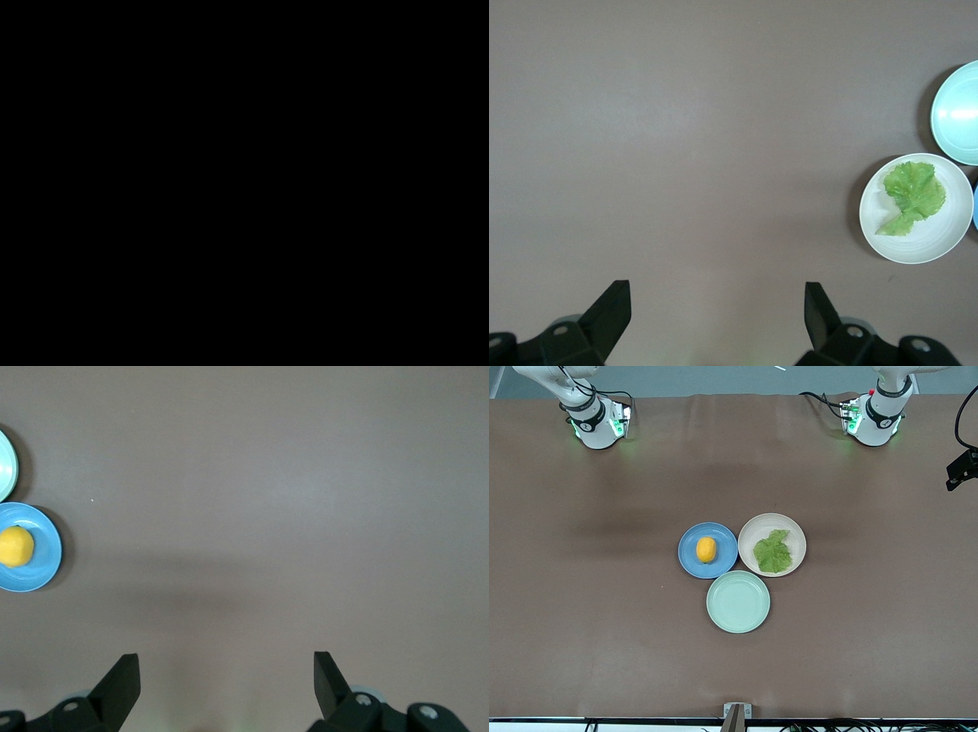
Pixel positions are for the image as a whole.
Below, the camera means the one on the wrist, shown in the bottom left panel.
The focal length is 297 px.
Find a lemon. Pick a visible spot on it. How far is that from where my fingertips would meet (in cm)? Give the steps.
Where the fingertips would meet: pixel (226, 657), depth: about 16.4 cm
Lemon: pixel (15, 546), depth: about 61.3 cm
Forward = object depth - fingertip depth = 61.3 - 16.4 = 44.9 cm
Right of the fingertips: about -47.3 cm
Down from the fingertips: about -6.8 cm
Total distance = sqrt(forward^2 + right^2 + down^2) = sqrt(44.9^2 + (-47.3)^2 + (-6.8)^2) = 65.6 cm
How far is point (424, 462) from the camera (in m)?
0.616
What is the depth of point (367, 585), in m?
0.651
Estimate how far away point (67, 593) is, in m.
0.680
